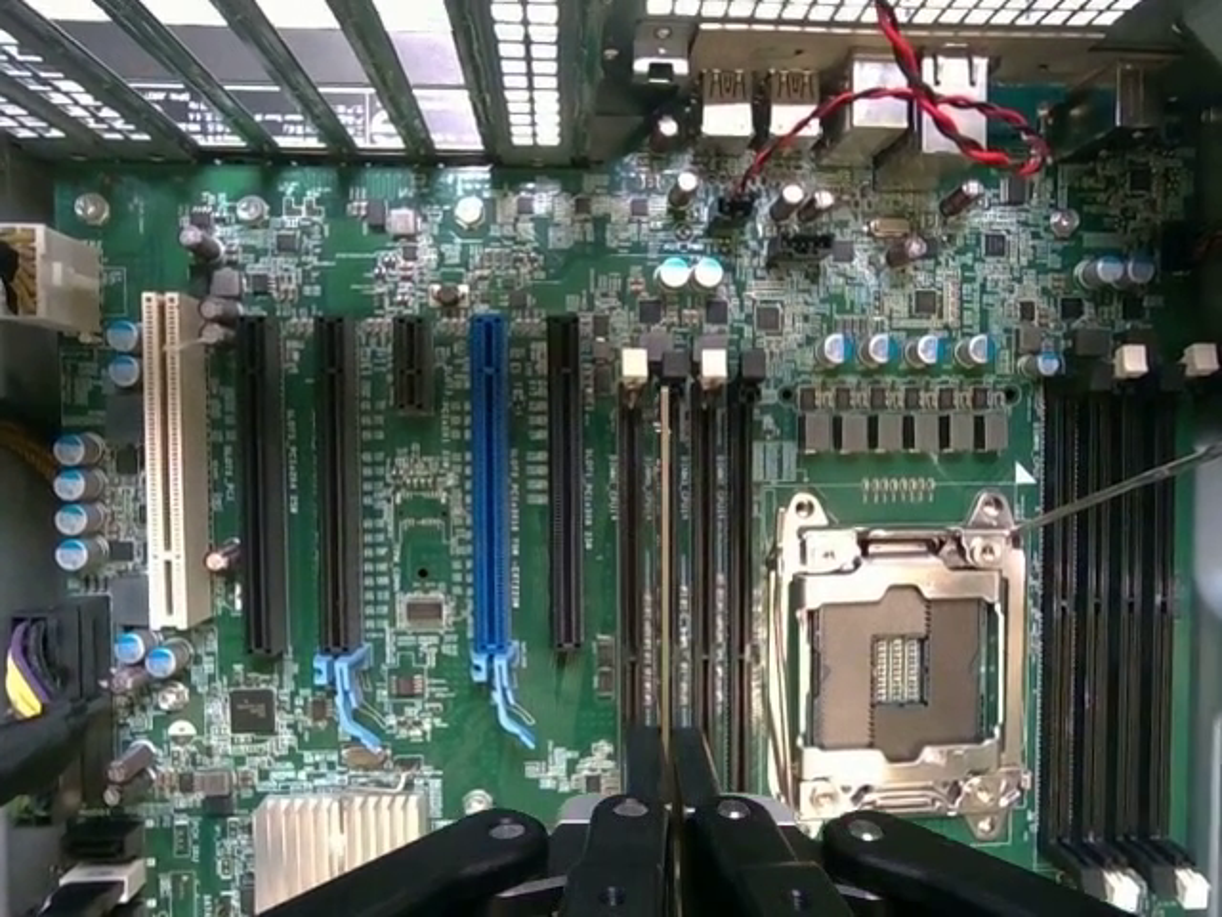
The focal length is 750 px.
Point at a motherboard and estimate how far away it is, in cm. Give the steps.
Pixel: (468, 472)
Endpoints: (66, 539), (1190, 527)
Apparent size = √((1190 - 66)² + (539 - 527)²) = 1124 px
Actual size ≈ 32.1 cm
Distance = focal length · actual size / apparent size = 750 · 32.1 / 1124 = 21.4 cm
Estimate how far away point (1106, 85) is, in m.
0.195
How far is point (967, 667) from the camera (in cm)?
21.8
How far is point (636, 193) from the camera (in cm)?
21.1
